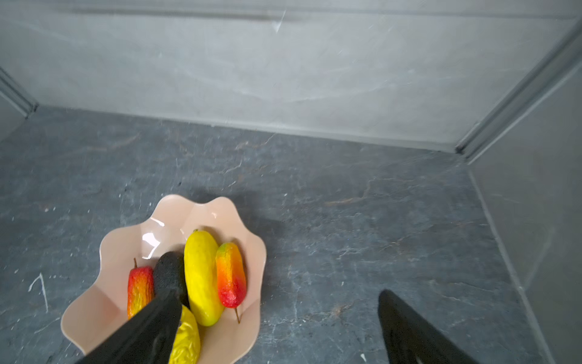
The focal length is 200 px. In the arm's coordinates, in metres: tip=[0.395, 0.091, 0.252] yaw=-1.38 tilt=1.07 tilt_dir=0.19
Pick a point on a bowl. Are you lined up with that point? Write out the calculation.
Bowl: at (104, 302)
Where the gripper would land, going straight down: (281, 321)
Error right in the picture ≈ -0.244 m
Error up in the picture ≈ 0.021 m
Picture right, in the arm's axes = (cos(yaw), sin(yaw)) = (cos(-1.38), sin(-1.38)) = (0.190, -0.982)
Picture up, in the arm's axes = (-sin(yaw), cos(yaw)) = (0.982, 0.190)
Move = error right · picture right + error up · picture up = -0.244 · (0.190, -0.982) + 0.021 · (0.982, 0.190) = (-0.026, 0.244) m
New position = tip + move = (0.395, 0.091) + (-0.026, 0.244) = (0.369, 0.335) m
Distance to move = √((-0.026)² + 0.244²) = 0.245 m
Lined up (within 0.02 m)? 0.245 ≥ 0.02, so no
